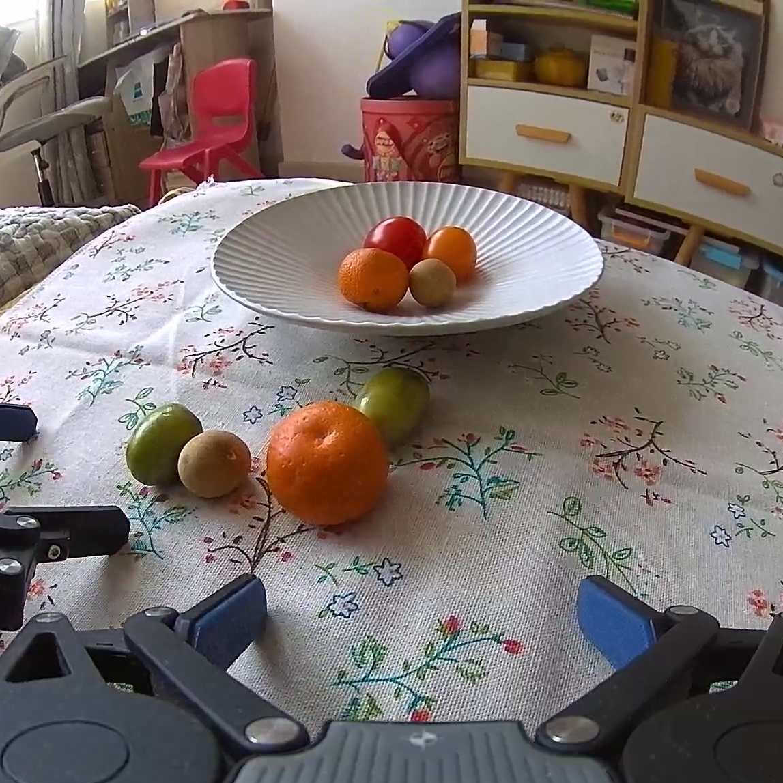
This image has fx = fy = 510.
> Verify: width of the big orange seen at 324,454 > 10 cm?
no
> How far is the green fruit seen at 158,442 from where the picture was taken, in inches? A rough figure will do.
approximately 7 in
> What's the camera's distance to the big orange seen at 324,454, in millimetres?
approximately 152 mm
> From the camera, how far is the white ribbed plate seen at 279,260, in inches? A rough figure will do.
approximately 10 in
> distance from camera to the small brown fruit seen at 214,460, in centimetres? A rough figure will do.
approximately 17 cm
